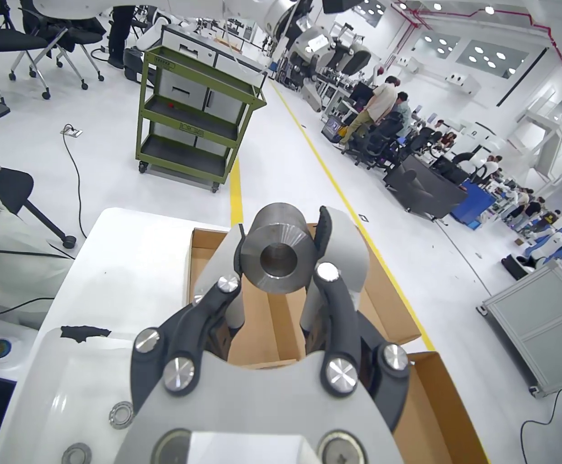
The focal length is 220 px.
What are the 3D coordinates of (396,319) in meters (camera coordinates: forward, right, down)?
(0.486, 0.255, 0.196)

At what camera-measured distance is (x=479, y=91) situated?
4.949 meters

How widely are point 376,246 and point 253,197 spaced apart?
1.420 metres

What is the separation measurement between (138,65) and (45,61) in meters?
0.950

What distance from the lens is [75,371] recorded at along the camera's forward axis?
1.048 feet

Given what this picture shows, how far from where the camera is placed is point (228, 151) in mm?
1745

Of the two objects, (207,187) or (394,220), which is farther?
(394,220)

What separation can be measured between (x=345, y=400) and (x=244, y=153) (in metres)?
2.438

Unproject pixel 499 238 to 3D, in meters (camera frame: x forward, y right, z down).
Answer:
(5.170, 5.374, 0.175)

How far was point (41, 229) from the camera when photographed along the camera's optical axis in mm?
940

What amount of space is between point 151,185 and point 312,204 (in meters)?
1.439

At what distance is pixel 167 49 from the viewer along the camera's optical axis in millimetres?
1213

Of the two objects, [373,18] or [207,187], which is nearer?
[207,187]

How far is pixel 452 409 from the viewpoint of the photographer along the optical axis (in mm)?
297

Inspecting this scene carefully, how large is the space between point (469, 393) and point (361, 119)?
3830 mm

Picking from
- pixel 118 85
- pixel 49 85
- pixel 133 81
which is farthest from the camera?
pixel 133 81

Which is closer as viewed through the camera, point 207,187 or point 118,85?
point 207,187

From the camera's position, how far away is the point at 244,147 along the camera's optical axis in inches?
94.33

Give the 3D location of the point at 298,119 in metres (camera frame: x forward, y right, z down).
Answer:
(4.126, 0.335, -2.191)

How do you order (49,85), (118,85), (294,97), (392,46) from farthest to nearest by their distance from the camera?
1. (392,46)
2. (294,97)
3. (118,85)
4. (49,85)

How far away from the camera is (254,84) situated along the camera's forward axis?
1.454 meters

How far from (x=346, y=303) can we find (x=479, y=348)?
281.7 centimetres

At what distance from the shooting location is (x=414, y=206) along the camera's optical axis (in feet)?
10.307
